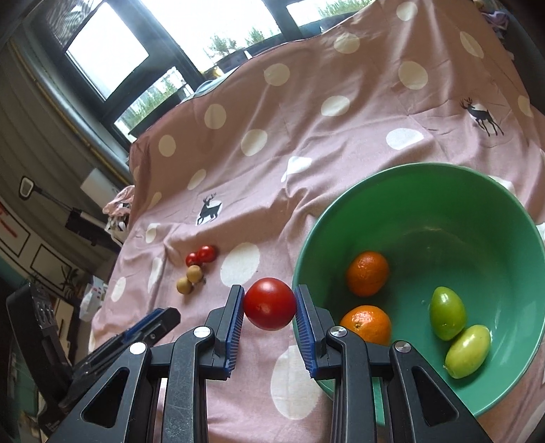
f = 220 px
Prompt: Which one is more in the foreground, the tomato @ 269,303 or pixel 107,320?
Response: The tomato @ 269,303.

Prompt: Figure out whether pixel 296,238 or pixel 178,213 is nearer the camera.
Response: Pixel 296,238.

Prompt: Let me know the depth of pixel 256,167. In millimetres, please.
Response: About 434mm.

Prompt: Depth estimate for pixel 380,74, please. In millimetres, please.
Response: About 353mm.

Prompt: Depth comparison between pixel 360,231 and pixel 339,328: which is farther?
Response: Pixel 360,231.

